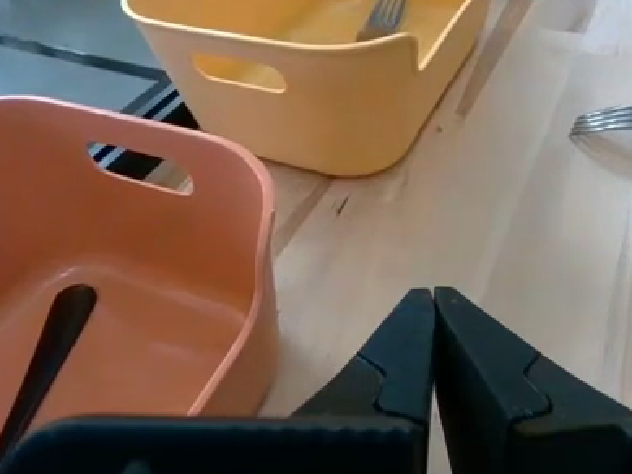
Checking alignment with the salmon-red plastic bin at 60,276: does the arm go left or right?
I'd say left.
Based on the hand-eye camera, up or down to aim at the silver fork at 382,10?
Move the hand up.
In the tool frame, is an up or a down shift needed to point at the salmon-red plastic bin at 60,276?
In the gripper's own frame, the vertical direction toward the salmon-red plastic bin at 60,276 is down.
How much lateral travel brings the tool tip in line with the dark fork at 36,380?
14.1 centimeters to the left or so.
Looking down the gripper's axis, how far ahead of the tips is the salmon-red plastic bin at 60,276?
10.5 centimeters more.
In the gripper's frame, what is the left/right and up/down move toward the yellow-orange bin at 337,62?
About 3.0 centimeters to the left and 4.4 centimeters up.
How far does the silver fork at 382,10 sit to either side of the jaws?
For the silver fork at 382,10: 1.6 centimeters to the left.
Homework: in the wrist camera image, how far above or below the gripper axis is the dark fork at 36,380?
Target offset 6.6 centimeters down.
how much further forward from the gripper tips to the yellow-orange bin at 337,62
Looks like 11.2 centimeters.
